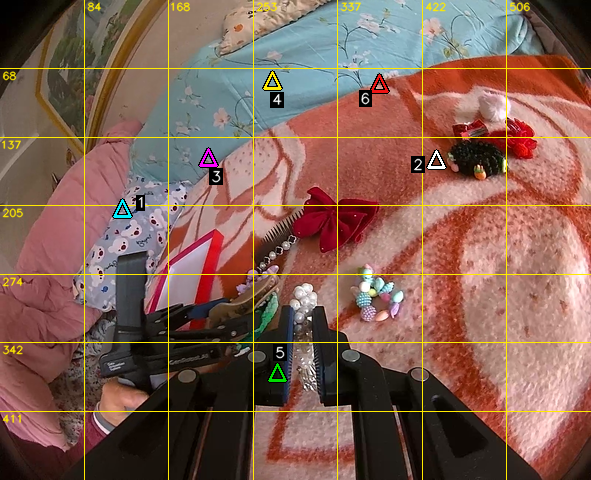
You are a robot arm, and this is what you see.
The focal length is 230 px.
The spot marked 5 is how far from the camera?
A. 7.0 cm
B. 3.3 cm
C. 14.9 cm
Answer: A. 7.0 cm
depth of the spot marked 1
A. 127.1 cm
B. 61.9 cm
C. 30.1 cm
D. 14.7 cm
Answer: B. 61.9 cm
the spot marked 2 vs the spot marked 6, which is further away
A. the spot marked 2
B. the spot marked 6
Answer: B. the spot marked 6
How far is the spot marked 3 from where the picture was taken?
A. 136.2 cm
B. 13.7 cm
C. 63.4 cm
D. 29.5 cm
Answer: C. 63.4 cm
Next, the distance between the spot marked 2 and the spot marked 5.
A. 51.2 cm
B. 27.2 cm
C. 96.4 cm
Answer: B. 27.2 cm
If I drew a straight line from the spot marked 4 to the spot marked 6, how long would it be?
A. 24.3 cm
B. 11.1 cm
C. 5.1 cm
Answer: A. 24.3 cm
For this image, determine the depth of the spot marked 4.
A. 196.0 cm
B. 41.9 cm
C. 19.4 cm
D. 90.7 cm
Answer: B. 41.9 cm
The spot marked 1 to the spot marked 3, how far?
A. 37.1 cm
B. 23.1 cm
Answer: A. 37.1 cm
